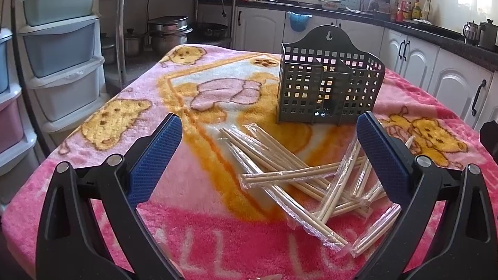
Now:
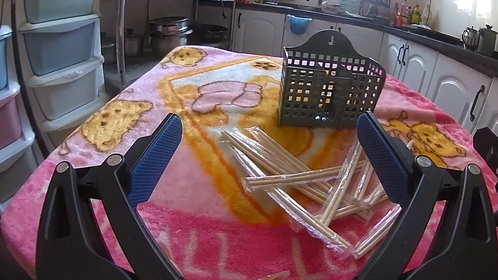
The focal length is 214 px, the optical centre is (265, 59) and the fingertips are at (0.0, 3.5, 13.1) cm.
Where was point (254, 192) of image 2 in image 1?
[251, 189]
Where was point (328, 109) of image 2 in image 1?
[327, 105]
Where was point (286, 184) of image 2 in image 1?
[283, 181]
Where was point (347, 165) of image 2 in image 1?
[346, 161]
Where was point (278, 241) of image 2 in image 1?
[275, 239]
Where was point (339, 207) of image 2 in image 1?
[337, 204]
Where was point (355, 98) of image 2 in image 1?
[355, 93]
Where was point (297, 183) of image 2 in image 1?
[295, 180]
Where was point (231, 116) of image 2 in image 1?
[230, 113]
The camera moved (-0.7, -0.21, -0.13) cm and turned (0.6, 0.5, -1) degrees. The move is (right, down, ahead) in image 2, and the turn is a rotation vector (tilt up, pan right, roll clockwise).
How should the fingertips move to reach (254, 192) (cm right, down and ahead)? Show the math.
Same point in image 1: (251, 189)
Lens distortion: too large to triangulate
Estimated depth ≈ 20.2 cm
Right of the camera ≈ -1.2 cm
Down from the camera ≈ 14.7 cm
Offset = (right, down, depth) − fingertips = (-1.2, 14.7, 20.2) − (0.0, 3.5, 13.1) = (-1.2, 11.2, 7.1) cm
Between the fingers? no
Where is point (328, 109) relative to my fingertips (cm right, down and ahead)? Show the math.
Same point in image 1: (327, 105)
Lens distortion: small
Without the rotation = (327, 105) rotated by (-0.6, -0.5, 1) degrees = (324, 108)
Shift in x = 324 − 328 = -4 px, too small to triangulate
Estimated depth ≈ 34.1 cm
Right of the camera ≈ 10.5 cm
Down from the camera ≈ 8.4 cm
Offset = (right, down, depth) − fingertips = (10.5, 8.4, 34.1) − (0.0, 3.5, 13.1) = (10.5, 4.9, 21.0) cm
Between the fingers? no
